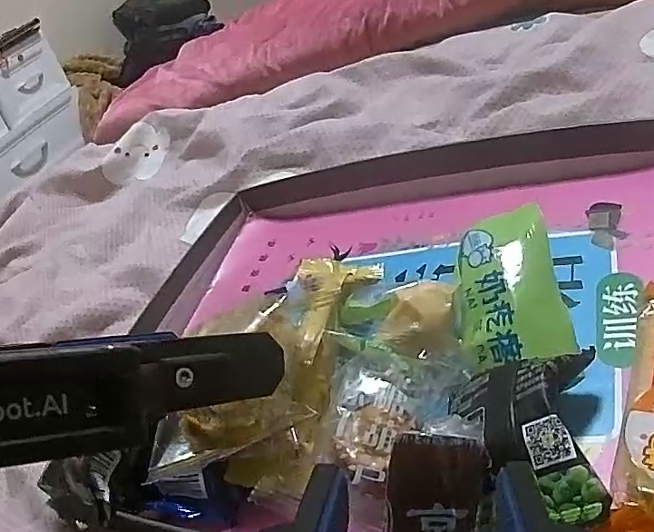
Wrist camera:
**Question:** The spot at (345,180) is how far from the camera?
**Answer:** From where the picture was taken, the spot at (345,180) is about 13.1 inches away.

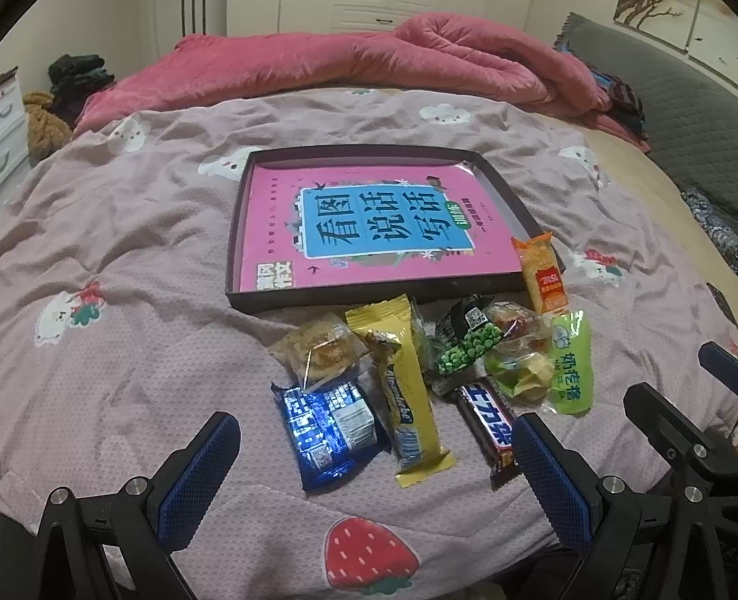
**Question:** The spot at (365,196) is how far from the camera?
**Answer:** From where the picture was taken, the spot at (365,196) is about 13.8 inches away.

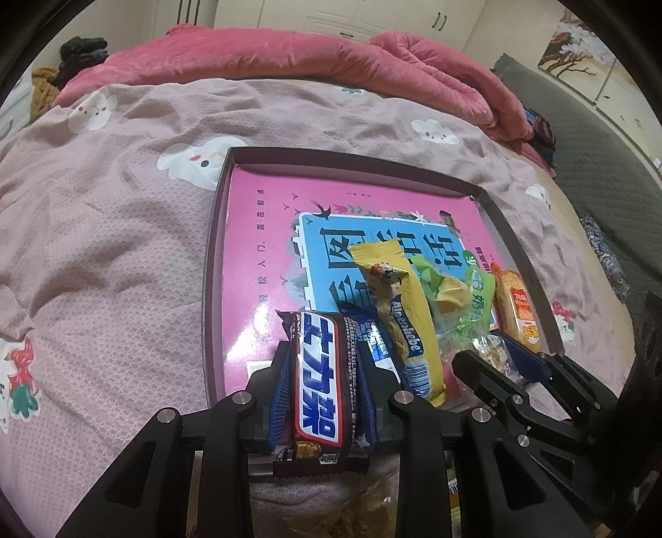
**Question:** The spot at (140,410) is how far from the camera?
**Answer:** From where the picture was taken, the spot at (140,410) is about 3.7 inches away.

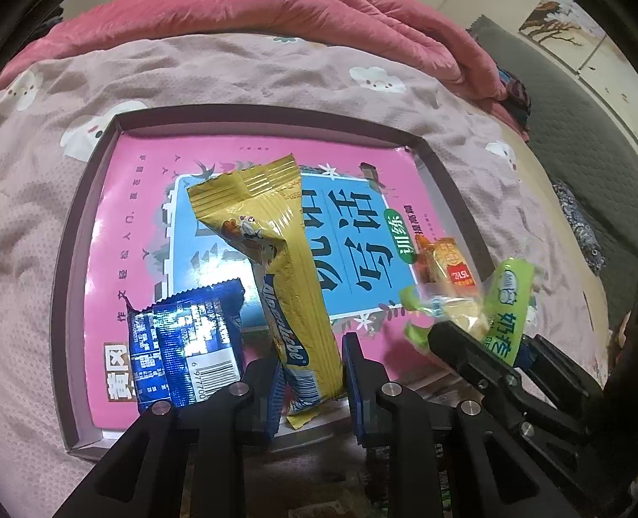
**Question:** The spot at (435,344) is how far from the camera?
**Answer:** From where the picture was taken, the spot at (435,344) is about 4.5 inches away.

